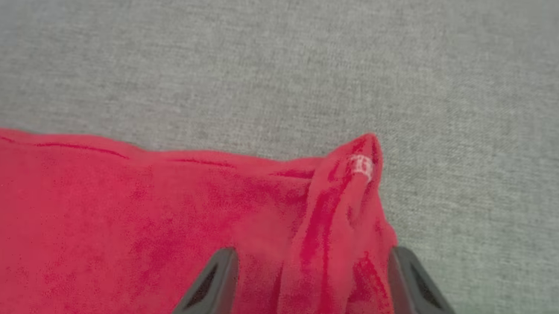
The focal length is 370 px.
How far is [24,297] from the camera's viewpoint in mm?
114

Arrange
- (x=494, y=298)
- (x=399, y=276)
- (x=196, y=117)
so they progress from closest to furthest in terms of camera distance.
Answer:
(x=399, y=276) → (x=494, y=298) → (x=196, y=117)

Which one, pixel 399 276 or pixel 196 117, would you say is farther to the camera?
pixel 196 117

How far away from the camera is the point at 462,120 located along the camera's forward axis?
0.147 meters

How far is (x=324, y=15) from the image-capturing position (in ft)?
0.572

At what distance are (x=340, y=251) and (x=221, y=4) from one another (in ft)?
0.428

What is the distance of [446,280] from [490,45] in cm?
11.1

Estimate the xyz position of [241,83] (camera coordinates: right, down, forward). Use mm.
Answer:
(-15, -30, 157)

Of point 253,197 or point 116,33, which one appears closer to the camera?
point 253,197

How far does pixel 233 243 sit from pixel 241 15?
10.8 cm

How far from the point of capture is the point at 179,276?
0.376 feet

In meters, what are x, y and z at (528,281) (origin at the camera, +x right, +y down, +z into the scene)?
(0.086, 0.043, 0.118)

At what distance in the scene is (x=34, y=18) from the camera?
18.0cm

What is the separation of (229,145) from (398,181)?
6.5 cm

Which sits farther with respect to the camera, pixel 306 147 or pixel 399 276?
pixel 306 147

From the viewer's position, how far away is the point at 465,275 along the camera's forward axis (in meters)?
0.119

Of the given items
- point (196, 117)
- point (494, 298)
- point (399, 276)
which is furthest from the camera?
point (196, 117)

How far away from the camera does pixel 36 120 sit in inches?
5.96

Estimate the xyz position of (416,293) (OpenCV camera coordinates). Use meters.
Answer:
(0.032, 0.032, 0.081)

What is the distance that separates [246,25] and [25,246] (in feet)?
0.401

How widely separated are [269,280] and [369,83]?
0.299 feet

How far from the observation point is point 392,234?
0.400 feet

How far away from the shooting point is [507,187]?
0.133 m
